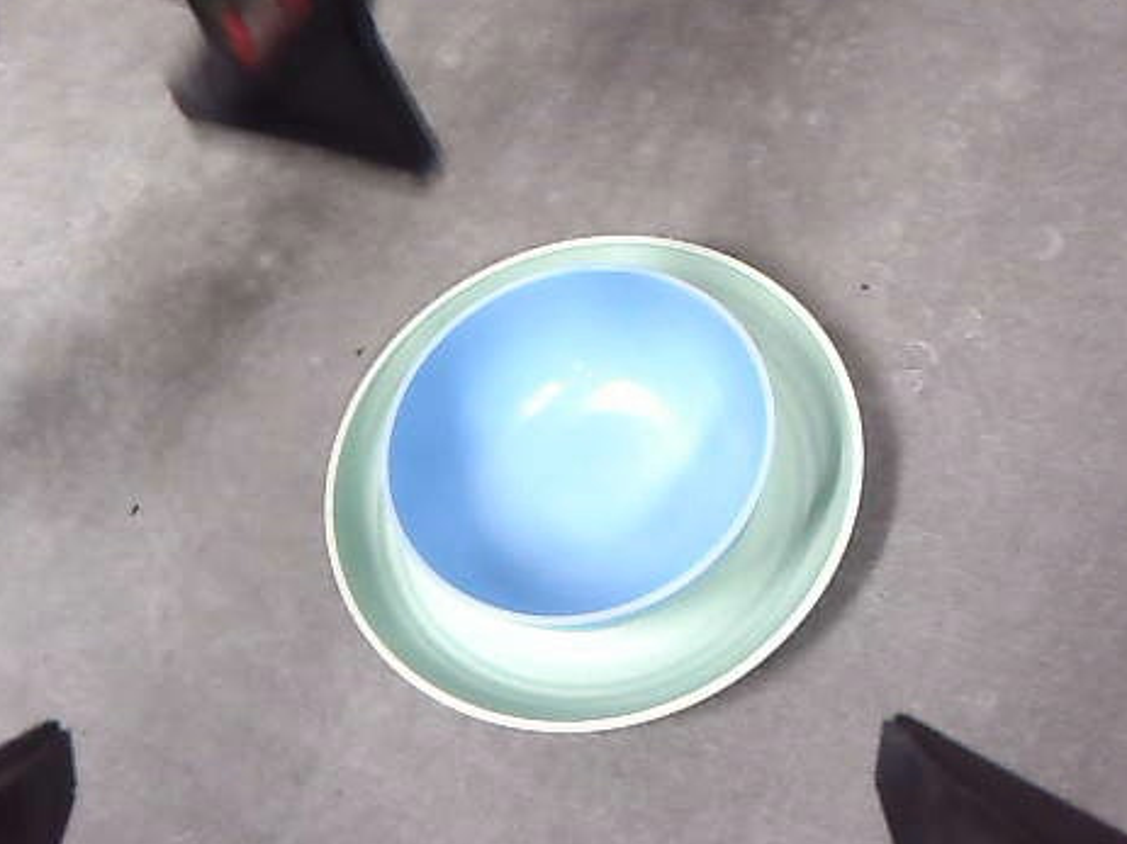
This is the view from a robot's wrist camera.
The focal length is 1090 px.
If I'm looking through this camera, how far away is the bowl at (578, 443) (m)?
Approximately 0.433m.
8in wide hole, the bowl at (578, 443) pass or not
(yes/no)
Yes
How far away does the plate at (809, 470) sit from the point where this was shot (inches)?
Looks like 15.6in.
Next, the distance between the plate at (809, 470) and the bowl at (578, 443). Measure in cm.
approx 8.8cm
